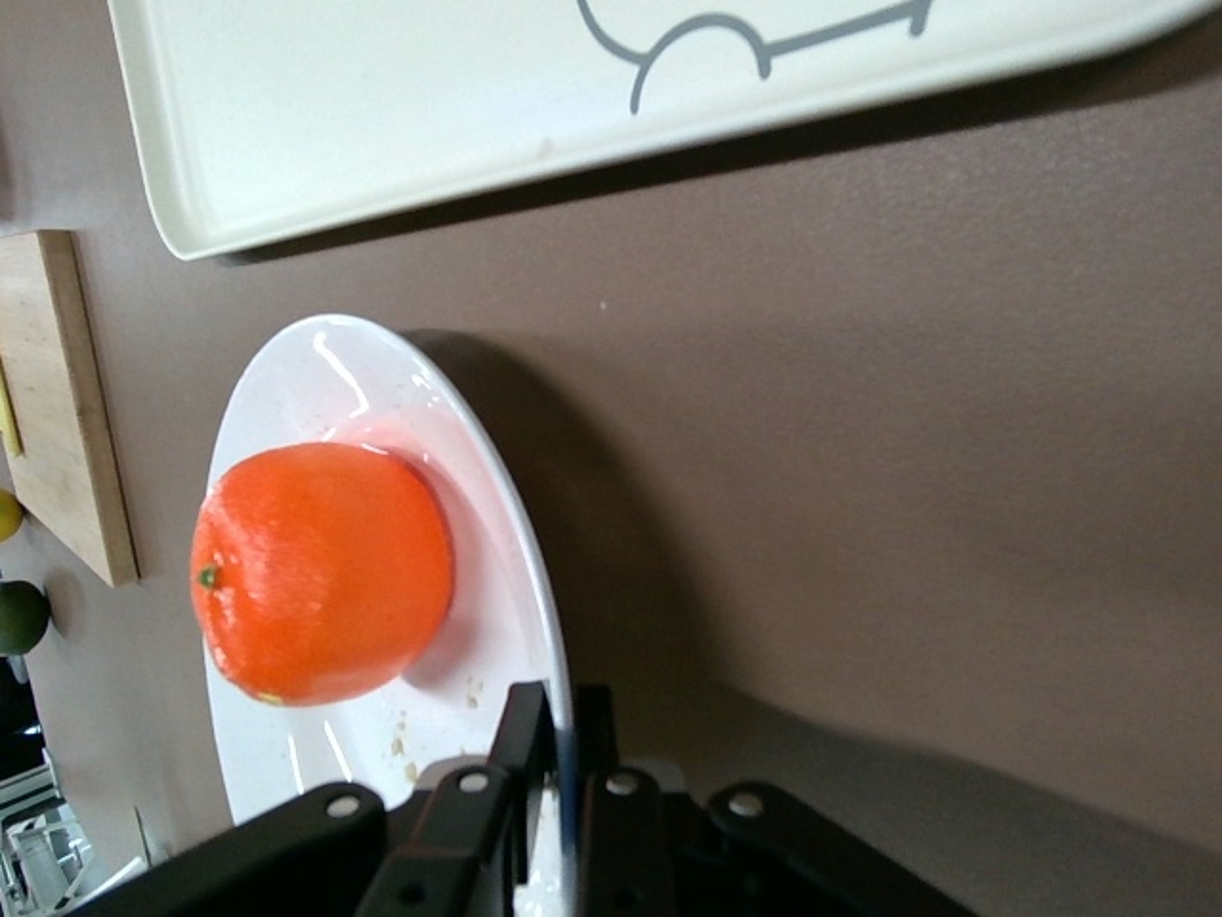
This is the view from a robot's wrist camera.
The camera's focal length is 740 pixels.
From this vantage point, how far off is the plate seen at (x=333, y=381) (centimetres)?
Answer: 20 cm.
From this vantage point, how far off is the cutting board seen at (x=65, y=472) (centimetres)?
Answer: 53 cm.
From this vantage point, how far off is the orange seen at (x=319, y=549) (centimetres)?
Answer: 18 cm.
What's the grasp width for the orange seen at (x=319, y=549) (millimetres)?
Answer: 65 mm.
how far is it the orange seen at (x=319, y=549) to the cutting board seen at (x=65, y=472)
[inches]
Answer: 19 in.
